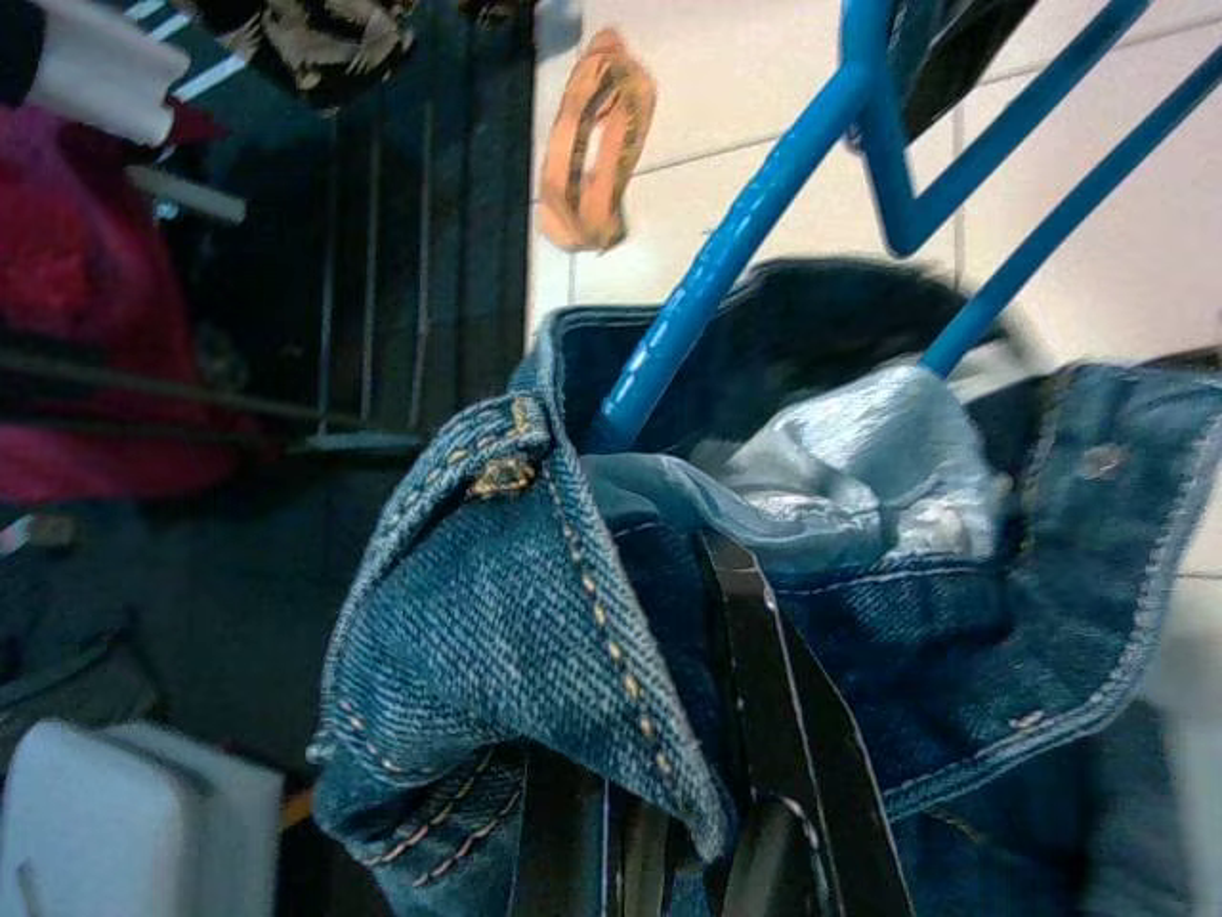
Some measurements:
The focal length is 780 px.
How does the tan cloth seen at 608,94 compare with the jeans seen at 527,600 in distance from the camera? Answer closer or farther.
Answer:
farther
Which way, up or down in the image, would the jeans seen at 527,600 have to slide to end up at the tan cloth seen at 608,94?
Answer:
up
